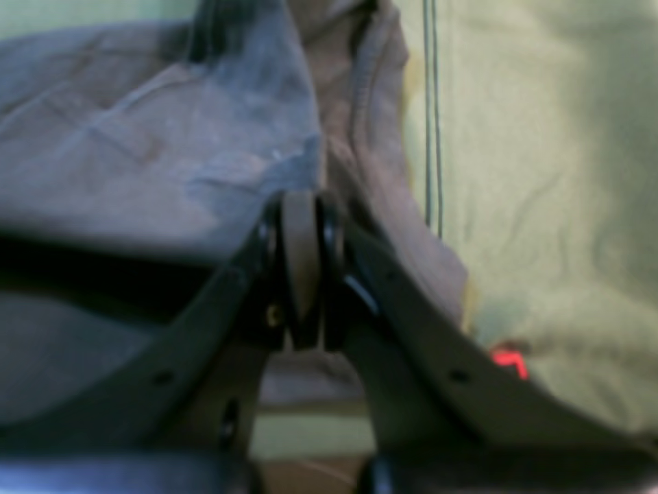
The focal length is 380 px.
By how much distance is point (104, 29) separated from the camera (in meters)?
0.193

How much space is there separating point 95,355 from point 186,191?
0.284 ft

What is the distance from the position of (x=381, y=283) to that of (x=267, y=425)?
0.132 m

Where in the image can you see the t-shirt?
[80, 158]

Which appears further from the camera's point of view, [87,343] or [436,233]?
[436,233]

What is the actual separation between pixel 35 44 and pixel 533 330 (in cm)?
30.0

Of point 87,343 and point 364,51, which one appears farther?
point 364,51

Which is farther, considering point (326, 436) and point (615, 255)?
point (615, 255)

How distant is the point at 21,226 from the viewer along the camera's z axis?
16.6 centimetres

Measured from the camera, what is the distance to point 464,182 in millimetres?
217

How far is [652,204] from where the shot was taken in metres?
0.225

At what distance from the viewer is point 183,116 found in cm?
19.0

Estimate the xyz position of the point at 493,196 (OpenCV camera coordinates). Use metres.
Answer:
(0.094, -0.029, 0.217)

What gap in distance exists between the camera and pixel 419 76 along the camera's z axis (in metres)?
0.228

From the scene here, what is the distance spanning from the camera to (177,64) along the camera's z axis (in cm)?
19.5

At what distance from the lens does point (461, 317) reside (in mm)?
187

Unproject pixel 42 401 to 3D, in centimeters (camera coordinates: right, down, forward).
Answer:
(-12.8, 6.9, 16.2)

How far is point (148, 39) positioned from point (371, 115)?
0.415ft
